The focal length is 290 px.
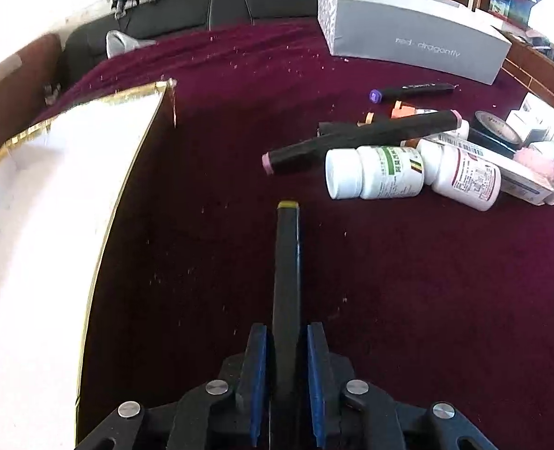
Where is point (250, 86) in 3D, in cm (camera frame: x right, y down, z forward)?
(-2.9, -15.2, 28.6)

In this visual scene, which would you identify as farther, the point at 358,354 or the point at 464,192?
the point at 464,192

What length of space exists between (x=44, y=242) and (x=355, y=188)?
22.0cm

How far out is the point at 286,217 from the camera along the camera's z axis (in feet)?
0.485

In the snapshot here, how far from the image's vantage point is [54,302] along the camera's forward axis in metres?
0.131

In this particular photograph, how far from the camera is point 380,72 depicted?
31.9 centimetres

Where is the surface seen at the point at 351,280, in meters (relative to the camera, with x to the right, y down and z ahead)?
(0.037, 0.027, 0.138)

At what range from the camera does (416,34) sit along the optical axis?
0.993 feet

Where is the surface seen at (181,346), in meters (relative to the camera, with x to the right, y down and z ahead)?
(-0.045, 0.055, 0.119)

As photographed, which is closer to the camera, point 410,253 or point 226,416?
point 226,416

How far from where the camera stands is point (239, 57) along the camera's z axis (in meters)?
0.355

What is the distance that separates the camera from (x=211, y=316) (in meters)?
0.128

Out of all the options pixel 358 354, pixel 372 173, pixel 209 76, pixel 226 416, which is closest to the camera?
pixel 226 416

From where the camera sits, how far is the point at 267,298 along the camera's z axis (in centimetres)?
13.4

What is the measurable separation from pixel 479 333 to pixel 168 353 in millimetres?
157

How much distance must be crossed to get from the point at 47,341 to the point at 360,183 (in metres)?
0.205

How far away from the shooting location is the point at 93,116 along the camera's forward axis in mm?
217

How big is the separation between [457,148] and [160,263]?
0.198 metres

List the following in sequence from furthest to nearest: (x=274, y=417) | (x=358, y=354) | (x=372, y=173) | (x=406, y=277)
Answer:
(x=372, y=173) → (x=406, y=277) → (x=358, y=354) → (x=274, y=417)

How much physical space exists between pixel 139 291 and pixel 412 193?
16.9 cm

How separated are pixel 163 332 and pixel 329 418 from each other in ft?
0.305

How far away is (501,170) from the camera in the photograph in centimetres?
16.0

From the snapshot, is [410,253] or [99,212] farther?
[99,212]
